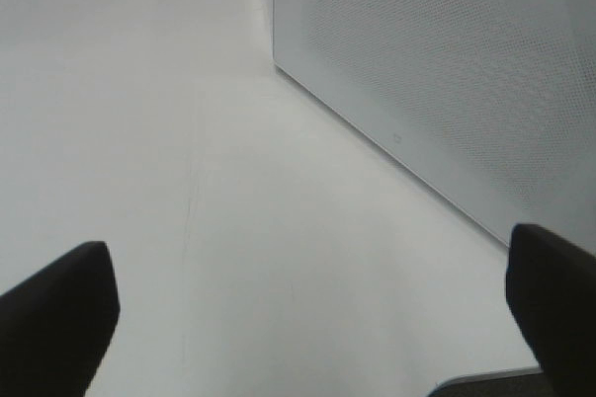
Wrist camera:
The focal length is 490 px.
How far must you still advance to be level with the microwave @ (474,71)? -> 8.9 in
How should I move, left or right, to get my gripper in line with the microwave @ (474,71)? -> right
